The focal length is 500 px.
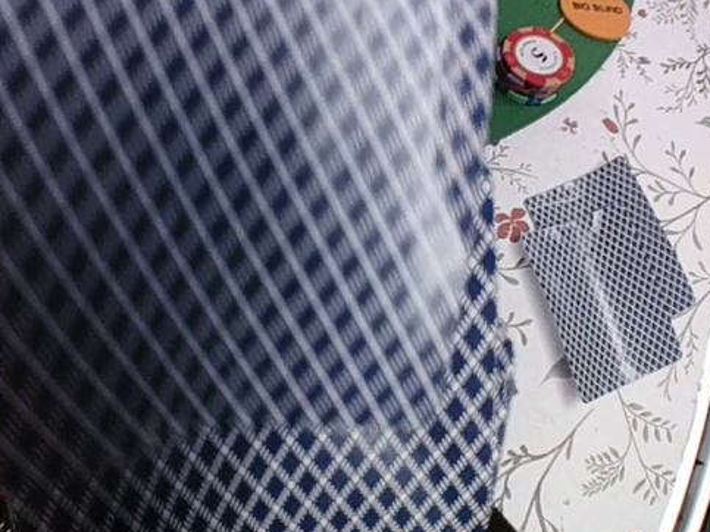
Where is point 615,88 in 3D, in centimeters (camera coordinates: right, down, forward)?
(15.4, -10.0, 25.4)

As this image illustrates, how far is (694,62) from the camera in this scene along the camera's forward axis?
0.254 m

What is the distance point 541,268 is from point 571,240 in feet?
0.073

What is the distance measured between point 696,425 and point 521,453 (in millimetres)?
95

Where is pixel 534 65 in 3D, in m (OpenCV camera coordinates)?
(0.096, -0.103, 0.238)

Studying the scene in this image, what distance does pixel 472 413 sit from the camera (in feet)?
0.202

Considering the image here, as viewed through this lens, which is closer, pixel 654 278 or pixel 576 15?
pixel 654 278

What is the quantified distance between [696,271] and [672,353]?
4.7 cm

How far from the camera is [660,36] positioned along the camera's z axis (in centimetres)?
26.1

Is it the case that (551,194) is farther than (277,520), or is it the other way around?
(551,194)

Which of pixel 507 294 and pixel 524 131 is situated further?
pixel 524 131

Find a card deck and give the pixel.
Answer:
[185, 262]

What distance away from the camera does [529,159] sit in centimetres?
24.7

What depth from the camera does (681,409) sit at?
205 mm

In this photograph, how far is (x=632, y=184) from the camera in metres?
0.230

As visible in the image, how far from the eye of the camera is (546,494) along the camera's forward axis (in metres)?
0.203

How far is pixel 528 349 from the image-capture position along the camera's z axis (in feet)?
0.727

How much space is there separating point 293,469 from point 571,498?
0.650 ft
